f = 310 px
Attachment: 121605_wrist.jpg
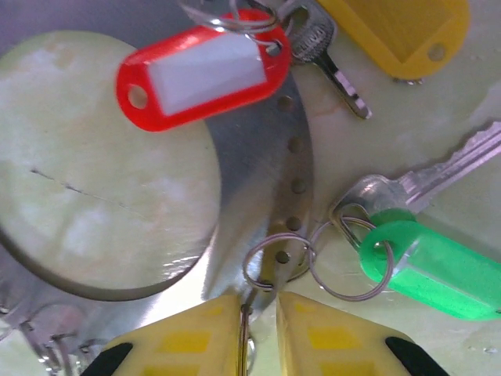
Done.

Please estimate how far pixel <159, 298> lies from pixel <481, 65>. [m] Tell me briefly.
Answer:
The estimated distance from pixel <481, 65> to pixel <159, 298> is 0.119 metres.
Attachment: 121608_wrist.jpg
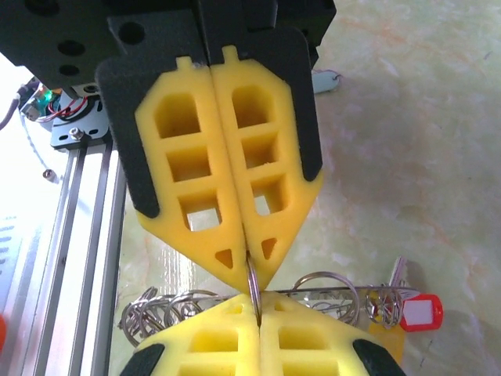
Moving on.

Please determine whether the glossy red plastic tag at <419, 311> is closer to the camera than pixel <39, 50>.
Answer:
no
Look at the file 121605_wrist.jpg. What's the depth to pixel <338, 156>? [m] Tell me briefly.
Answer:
Measured from the camera, pixel <338, 156> is 0.087 metres away.
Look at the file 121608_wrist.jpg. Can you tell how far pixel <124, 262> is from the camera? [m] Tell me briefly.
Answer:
The camera sees pixel <124, 262> at a depth of 0.259 metres.
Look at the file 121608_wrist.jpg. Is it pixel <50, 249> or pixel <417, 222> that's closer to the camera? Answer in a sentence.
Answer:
Of the two, pixel <50, 249> and pixel <417, 222>, the one nearest the camera is pixel <417, 222>.
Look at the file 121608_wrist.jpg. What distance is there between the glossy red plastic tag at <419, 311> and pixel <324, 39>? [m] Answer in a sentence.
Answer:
Measured point to point, the glossy red plastic tag at <419, 311> and pixel <324, 39> are 0.281 metres apart.
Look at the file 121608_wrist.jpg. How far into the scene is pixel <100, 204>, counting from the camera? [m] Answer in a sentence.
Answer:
Seen from the camera, pixel <100, 204> lies at a depth of 0.291 metres.
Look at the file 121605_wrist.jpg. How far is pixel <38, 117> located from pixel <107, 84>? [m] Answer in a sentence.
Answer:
The real-world distance between pixel <38, 117> and pixel <107, 84> is approximately 0.027 metres.
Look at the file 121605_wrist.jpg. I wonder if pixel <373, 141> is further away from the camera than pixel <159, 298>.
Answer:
no
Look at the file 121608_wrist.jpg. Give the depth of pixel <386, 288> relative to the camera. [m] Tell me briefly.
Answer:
Looking through the camera, pixel <386, 288> is about 0.202 metres away.
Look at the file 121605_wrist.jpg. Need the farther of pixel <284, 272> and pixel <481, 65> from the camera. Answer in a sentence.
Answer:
Measured from the camera, the farther of pixel <284, 272> and pixel <481, 65> is pixel <284, 272>.
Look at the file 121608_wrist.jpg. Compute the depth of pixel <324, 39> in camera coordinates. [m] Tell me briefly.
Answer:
The range from the camera to pixel <324, 39> is 0.332 metres.
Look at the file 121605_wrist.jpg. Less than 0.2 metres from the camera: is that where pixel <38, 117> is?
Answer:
yes
